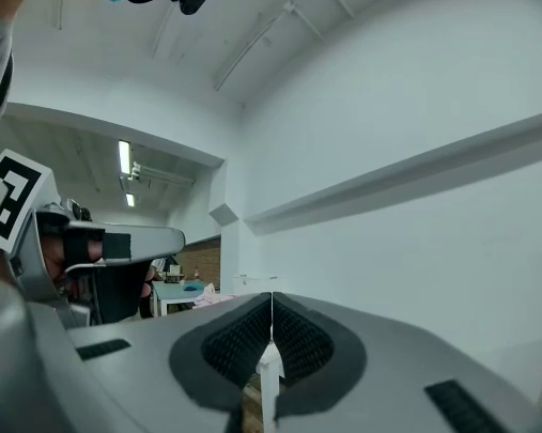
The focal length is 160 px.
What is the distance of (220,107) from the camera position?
1.712 m

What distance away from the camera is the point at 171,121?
126.6 cm

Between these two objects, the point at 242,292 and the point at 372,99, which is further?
the point at 242,292

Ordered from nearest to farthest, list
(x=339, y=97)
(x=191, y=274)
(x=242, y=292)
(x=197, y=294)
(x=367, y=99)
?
(x=367, y=99), (x=339, y=97), (x=242, y=292), (x=197, y=294), (x=191, y=274)

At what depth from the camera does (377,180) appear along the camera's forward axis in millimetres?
781

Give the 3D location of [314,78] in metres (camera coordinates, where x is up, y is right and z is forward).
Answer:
(1.120, 0.355, 1.049)

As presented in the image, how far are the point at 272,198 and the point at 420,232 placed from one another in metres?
0.956

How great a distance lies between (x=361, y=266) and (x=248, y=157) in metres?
1.389

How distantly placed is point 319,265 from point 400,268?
48.6cm

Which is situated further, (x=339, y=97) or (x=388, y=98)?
(x=339, y=97)

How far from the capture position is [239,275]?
4.366 ft

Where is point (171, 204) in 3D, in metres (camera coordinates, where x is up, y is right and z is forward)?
(0.397, -3.380, 4.989)

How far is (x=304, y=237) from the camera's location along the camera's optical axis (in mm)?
1135

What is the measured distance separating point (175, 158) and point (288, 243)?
318.4cm

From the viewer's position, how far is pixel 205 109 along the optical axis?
5.109ft

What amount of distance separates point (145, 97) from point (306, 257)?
201.8 centimetres

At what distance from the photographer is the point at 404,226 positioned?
2.184ft

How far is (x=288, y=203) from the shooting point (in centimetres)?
111.0

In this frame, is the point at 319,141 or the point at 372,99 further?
the point at 319,141

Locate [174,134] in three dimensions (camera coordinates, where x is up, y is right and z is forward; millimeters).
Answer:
(766, -897, 1280)

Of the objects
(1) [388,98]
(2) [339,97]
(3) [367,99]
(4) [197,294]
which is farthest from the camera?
(4) [197,294]

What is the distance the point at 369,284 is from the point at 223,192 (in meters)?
1.344

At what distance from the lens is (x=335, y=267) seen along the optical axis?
921 mm
